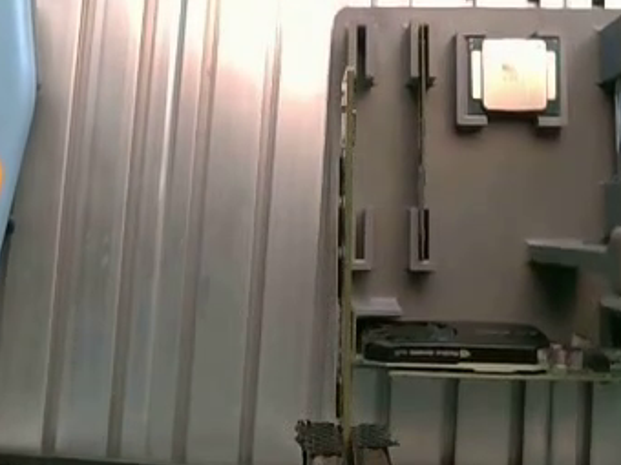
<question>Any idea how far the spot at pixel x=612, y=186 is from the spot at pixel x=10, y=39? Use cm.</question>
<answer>35.6 cm</answer>
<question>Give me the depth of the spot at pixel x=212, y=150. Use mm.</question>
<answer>440 mm</answer>
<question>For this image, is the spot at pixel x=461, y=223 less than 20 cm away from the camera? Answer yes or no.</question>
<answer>no</answer>
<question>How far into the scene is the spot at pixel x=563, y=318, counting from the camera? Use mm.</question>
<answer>426 mm</answer>
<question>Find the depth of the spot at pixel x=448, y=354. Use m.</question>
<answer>0.356 m</answer>
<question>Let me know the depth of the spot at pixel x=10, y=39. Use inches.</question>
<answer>15.8 in</answer>
